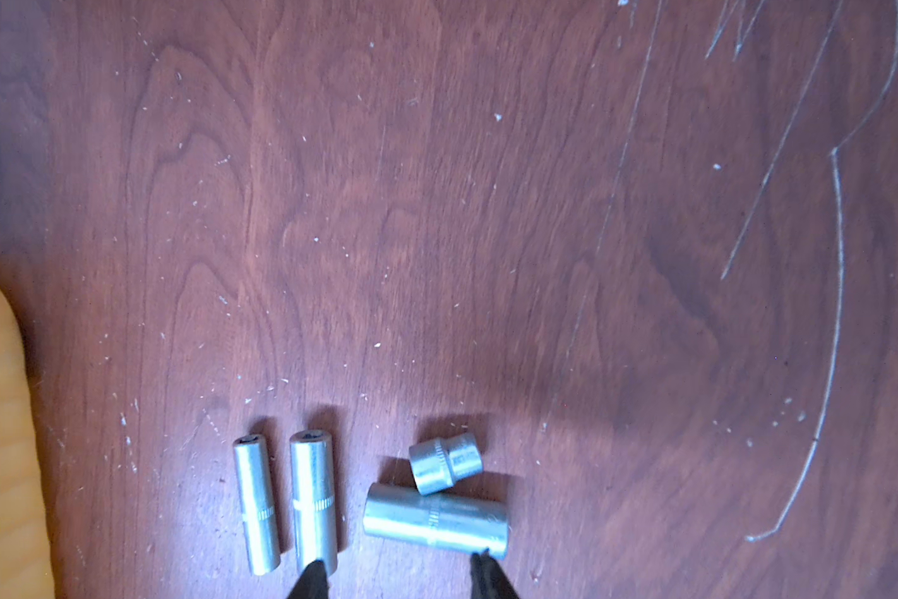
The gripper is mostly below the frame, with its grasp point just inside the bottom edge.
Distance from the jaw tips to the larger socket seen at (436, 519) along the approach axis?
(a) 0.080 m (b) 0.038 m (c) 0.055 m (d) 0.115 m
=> (b)
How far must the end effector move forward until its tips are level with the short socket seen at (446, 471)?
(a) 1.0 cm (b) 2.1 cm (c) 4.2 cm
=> (c)
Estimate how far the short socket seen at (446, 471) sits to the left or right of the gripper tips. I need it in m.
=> right 0.011 m
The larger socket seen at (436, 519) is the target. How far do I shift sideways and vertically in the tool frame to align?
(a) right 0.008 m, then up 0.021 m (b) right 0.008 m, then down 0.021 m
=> (b)
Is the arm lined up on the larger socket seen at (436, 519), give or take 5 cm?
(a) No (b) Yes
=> (b)
